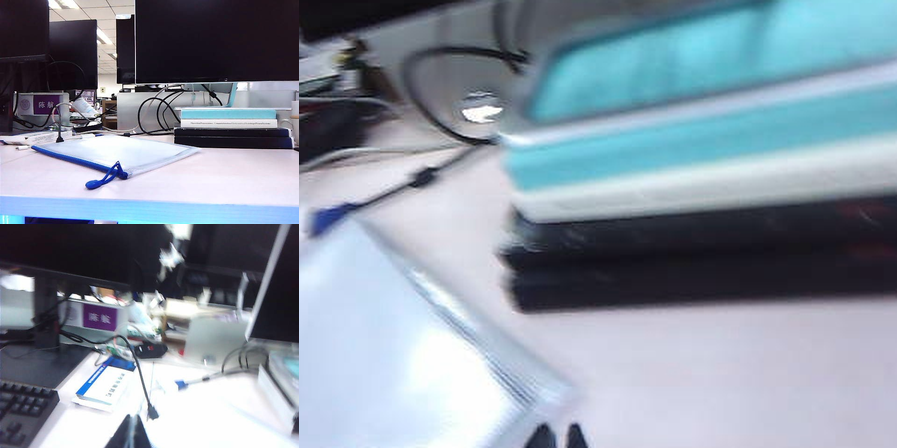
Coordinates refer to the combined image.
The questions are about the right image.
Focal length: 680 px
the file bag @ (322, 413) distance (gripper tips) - 42.0 cm.
